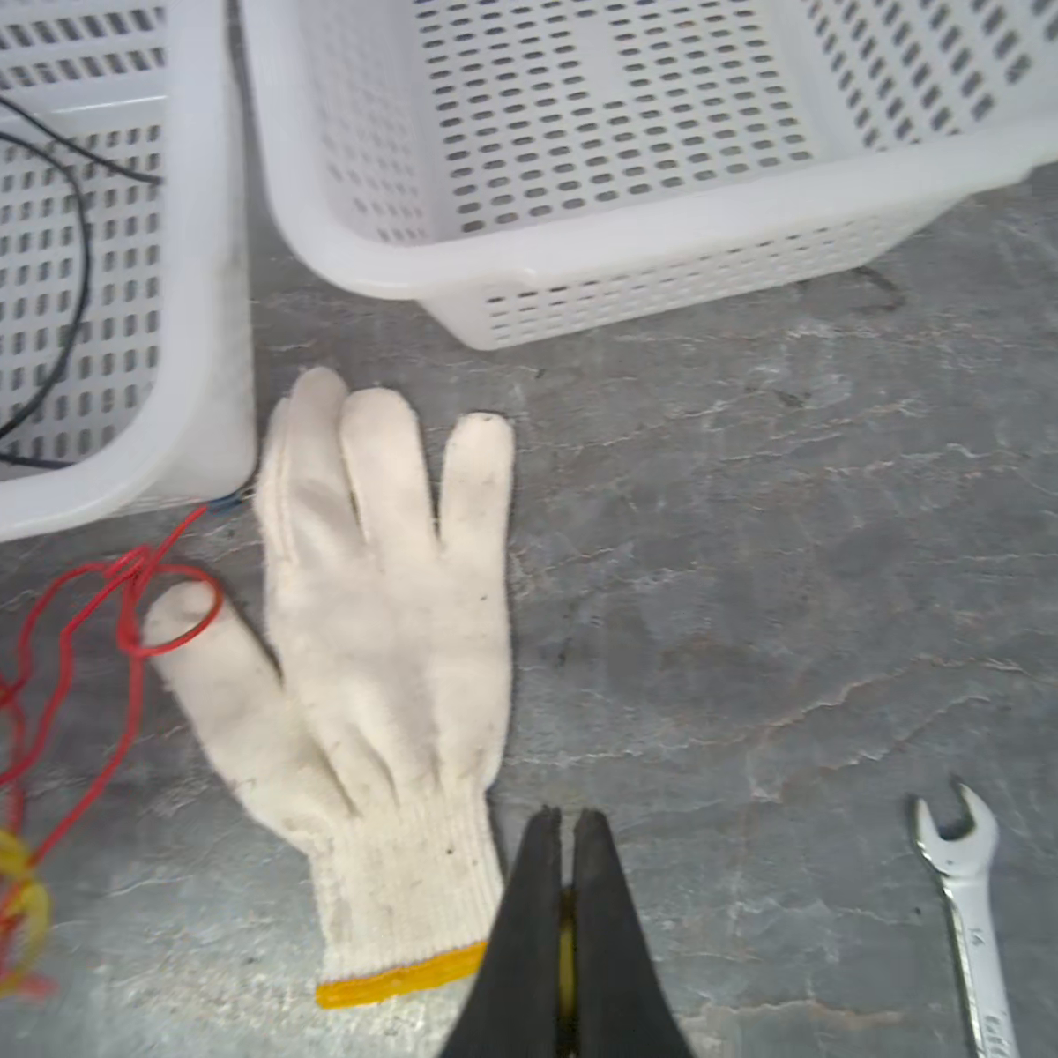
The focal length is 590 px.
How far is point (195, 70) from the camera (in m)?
0.164
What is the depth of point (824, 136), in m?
0.279
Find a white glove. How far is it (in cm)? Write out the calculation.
Pixel: (383, 659)
Edge pixels: (159, 673), (512, 677)
Apparent span = √((512 - 159)² + (677 - 673)²) = 353 px
Actual span ≈ 13.3 cm
Depth = focal length × actual span / apparent span = 590 × 13.3 / 353 = 22.2 cm
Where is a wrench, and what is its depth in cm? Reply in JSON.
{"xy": [964, 880], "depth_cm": 20.5}
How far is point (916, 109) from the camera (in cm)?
24.1
